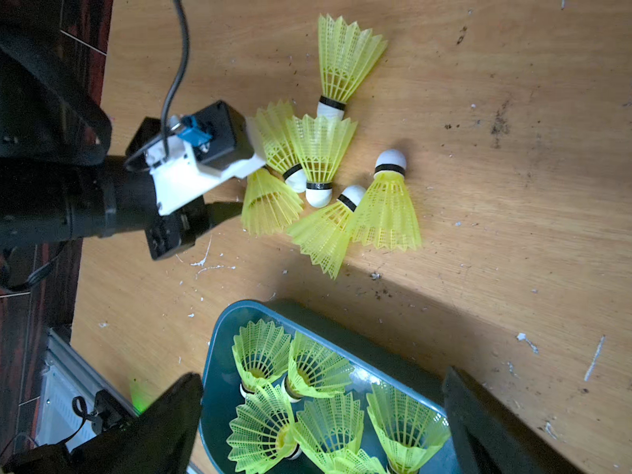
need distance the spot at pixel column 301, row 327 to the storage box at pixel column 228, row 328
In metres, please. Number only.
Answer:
0.09
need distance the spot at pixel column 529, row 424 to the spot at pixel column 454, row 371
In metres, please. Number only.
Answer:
0.18
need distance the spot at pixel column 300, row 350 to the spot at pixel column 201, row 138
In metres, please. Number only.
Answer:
0.19
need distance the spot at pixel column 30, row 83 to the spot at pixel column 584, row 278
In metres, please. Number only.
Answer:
0.37
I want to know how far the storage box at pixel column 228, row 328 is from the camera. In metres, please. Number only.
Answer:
0.26
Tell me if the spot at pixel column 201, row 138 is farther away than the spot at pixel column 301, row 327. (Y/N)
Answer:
N.
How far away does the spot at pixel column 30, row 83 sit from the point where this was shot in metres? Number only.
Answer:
0.15
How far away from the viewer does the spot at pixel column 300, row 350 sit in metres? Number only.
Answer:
0.25
